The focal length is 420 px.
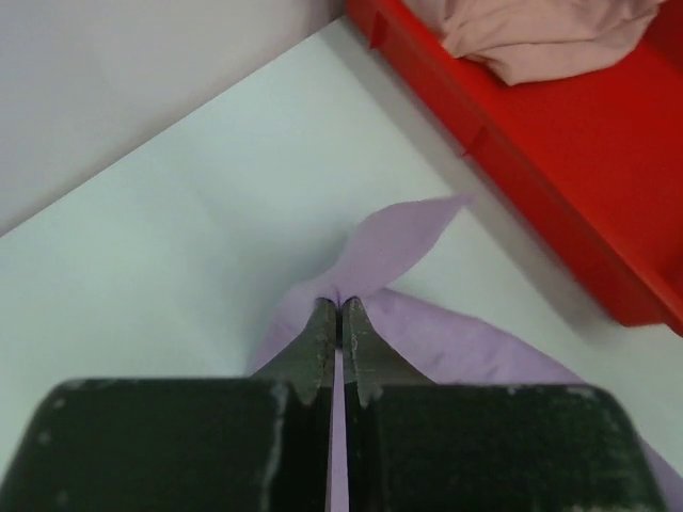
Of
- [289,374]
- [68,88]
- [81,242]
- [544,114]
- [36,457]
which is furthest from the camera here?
[544,114]

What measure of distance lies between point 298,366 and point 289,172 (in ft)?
1.033

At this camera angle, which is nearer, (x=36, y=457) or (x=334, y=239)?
(x=36, y=457)

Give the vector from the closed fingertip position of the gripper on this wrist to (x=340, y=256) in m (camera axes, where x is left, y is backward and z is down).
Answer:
(0.000, -0.207, -0.017)

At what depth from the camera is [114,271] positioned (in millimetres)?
340

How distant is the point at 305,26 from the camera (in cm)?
43.5

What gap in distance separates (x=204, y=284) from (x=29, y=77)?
0.182 m

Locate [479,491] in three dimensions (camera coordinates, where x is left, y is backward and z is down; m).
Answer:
(-0.010, -0.029, 0.017)

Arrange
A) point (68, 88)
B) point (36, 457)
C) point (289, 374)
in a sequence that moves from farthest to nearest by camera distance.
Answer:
1. point (68, 88)
2. point (289, 374)
3. point (36, 457)

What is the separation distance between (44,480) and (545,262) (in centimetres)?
39.6

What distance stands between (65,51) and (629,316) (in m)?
0.464

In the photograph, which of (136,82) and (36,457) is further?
(136,82)

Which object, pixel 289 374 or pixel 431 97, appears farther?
pixel 431 97

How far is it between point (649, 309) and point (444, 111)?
236 millimetres

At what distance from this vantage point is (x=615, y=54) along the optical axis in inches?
16.92

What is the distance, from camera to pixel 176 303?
0.335m

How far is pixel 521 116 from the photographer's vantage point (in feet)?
1.353

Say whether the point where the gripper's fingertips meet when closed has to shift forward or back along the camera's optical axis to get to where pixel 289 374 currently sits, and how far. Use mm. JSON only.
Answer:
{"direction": "back", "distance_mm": 68}

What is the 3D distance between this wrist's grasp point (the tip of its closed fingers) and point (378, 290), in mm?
196

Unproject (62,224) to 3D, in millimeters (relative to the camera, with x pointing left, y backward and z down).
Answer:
(238, -351, -26)

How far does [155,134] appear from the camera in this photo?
0.391m

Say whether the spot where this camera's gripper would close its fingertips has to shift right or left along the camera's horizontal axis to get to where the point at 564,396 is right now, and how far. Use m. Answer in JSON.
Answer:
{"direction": "right", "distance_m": 0.020}

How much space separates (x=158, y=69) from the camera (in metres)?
0.341

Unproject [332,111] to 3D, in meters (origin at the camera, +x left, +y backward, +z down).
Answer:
(0.010, -0.408, -0.141)

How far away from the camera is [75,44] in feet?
0.909

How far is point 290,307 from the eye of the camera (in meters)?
0.332

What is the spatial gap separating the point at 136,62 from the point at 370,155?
0.682 ft
